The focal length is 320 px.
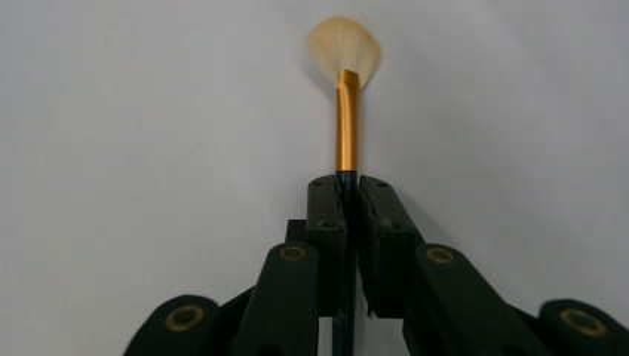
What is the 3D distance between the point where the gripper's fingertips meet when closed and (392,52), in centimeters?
5.7

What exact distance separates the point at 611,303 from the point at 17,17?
0.236m

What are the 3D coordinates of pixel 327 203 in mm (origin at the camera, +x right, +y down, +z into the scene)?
(3, 6, 81)

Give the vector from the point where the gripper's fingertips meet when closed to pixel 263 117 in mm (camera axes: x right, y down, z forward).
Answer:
(-27, -30, 3)

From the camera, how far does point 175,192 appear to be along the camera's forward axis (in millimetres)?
113

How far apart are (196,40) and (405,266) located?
0.355 feet

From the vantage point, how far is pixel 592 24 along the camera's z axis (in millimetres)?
114

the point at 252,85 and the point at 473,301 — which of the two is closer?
the point at 473,301

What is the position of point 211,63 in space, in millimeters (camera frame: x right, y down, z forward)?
(-38, -43, 119)

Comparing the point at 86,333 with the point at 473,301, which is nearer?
the point at 473,301

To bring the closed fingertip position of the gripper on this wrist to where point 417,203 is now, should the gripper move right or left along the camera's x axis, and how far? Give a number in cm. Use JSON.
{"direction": "right", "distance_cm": 2.6}

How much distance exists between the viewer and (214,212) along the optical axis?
11.1 cm

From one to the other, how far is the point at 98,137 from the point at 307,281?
10.2 centimetres

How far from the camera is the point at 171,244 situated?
111mm

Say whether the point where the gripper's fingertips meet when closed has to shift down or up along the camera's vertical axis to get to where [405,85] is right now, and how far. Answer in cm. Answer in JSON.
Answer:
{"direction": "up", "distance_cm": 4.2}

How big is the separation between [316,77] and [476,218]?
2.86 inches

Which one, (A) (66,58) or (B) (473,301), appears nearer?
(B) (473,301)

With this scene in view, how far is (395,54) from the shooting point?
0.380 ft

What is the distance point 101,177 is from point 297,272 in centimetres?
9.2

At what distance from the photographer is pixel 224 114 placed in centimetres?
11.6

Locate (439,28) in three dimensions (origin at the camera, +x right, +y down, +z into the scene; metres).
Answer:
(0.046, -0.055, 0.116)

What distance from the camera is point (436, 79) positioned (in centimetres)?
11.4

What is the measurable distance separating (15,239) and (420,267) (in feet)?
0.449

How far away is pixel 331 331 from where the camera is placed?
0.293 ft

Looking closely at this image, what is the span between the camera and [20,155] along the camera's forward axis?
0.388 ft
